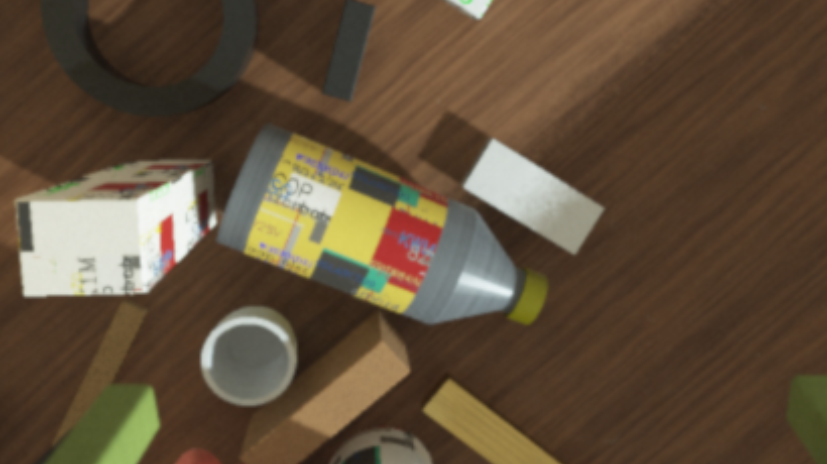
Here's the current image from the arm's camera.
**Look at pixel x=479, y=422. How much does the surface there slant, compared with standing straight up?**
90°

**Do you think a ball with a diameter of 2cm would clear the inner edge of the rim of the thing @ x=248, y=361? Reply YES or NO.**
YES

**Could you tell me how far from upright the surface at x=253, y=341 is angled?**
90°

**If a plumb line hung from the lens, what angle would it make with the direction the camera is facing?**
12°

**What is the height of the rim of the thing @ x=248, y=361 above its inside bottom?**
4cm

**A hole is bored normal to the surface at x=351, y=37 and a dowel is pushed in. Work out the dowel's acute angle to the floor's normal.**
0°

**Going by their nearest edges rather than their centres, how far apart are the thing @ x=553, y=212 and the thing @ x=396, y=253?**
1cm

